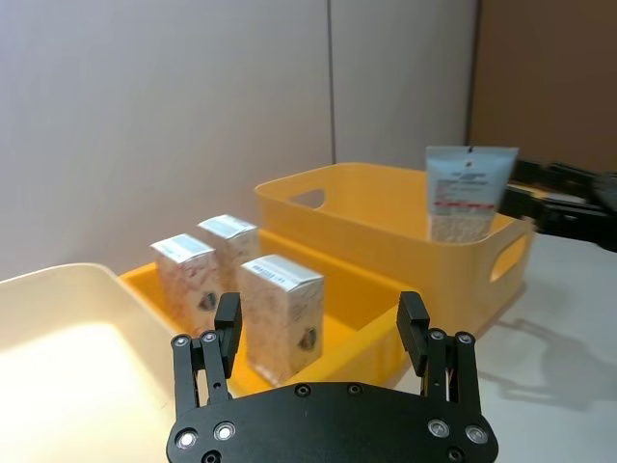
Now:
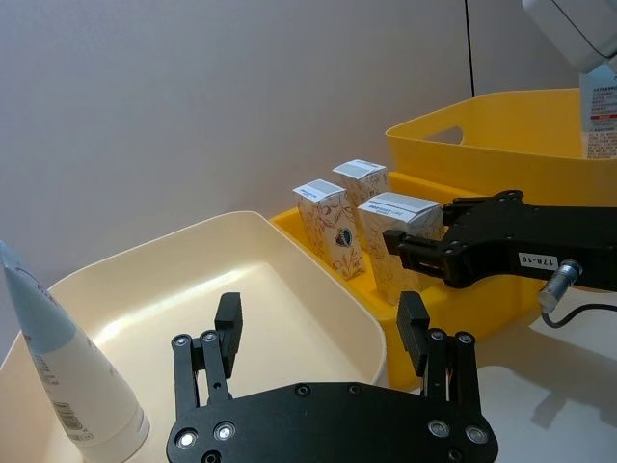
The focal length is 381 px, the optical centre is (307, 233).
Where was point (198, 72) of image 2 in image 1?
[40, 95]
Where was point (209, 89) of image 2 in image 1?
[54, 117]
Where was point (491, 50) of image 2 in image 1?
[350, 125]
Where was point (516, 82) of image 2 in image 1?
[369, 155]
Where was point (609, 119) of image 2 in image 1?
[447, 206]
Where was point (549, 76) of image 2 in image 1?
[393, 154]
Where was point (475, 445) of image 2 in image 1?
on the gripper
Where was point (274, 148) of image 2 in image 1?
[131, 192]
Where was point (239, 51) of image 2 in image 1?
[98, 81]
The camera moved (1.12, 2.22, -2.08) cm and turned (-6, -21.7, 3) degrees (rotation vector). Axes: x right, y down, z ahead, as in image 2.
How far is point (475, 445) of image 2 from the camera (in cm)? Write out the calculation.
In image 1: it moves with the camera, so can't triangulate
Estimated depth ≈ 10.7 cm
